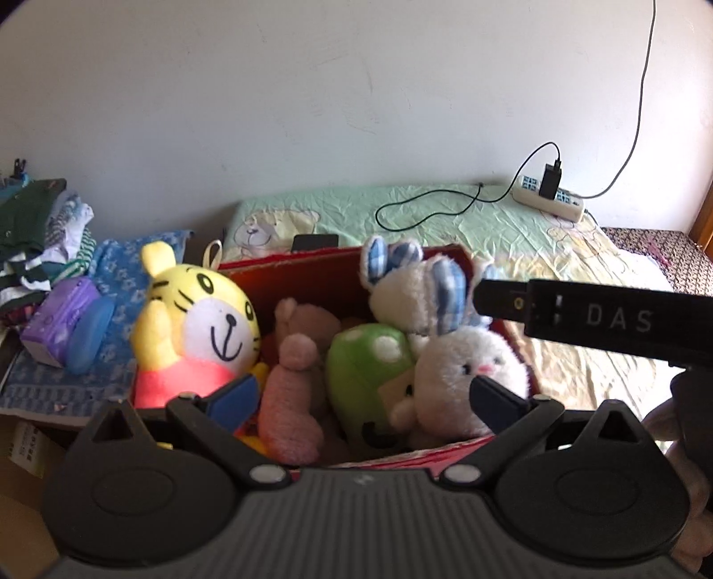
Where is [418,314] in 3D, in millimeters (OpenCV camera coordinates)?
(39, 14, 251)

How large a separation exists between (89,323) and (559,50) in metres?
1.015

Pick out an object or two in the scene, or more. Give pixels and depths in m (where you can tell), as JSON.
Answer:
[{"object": "green spotted toy", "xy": [366, 369], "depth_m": 0.229}, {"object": "purple pack", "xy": [62, 321]}, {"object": "yellow tiger", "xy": [195, 329], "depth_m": 0.209}, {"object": "pink bear", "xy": [290, 392], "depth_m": 0.221}, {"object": "red cardboard box", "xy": [311, 276], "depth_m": 0.303}]

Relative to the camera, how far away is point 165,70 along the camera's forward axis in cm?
41.7

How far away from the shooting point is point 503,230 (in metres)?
0.568

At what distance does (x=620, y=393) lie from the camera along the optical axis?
32.2 centimetres

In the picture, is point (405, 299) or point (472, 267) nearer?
point (405, 299)

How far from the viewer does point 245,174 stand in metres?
0.608

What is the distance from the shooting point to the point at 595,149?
0.652 meters

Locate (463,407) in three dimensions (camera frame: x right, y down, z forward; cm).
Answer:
(5.5, 6.4, 17.7)

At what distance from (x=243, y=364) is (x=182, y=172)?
0.527m

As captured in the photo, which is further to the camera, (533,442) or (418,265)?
(418,265)

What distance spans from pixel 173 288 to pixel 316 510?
0.684 ft

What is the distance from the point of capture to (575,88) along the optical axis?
1.752 ft

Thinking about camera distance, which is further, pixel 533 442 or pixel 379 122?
pixel 379 122

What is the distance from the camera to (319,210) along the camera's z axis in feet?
1.968

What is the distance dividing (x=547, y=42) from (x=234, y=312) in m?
0.753

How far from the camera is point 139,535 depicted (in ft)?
0.112
